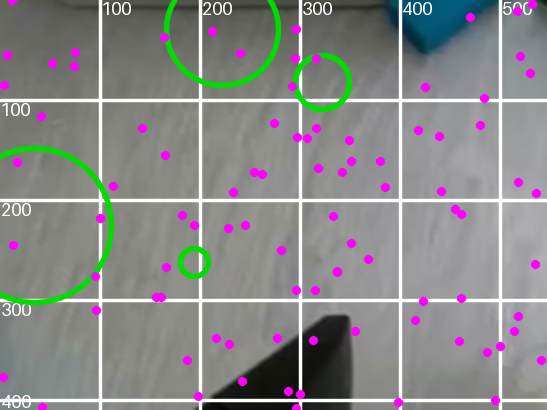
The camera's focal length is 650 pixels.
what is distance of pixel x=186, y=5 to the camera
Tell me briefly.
The distance from the camera to pixel x=186, y=5 is 303 millimeters.

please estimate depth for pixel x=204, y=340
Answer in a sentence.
Seen from the camera, pixel x=204, y=340 lies at a depth of 260 millimeters.

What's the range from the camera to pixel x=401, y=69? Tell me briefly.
Pixel x=401, y=69 is at a depth of 269 millimeters.

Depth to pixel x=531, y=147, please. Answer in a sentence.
From the viewpoint of this photo, pixel x=531, y=147 is 244 millimeters away.

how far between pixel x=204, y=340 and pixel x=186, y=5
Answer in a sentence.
A straight line from pixel x=204, y=340 to pixel x=186, y=5 would be 146 millimeters long.

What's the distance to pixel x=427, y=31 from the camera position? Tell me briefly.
The camera sees pixel x=427, y=31 at a depth of 254 millimeters.

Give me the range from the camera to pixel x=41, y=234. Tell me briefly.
By my estimate, pixel x=41, y=234 is 294 millimeters from the camera.

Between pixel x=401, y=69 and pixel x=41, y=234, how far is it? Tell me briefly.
As the crow flies, pixel x=41, y=234 to pixel x=401, y=69 is 164 millimeters.

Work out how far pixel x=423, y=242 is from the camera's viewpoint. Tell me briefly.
The depth of pixel x=423, y=242 is 246 millimeters.

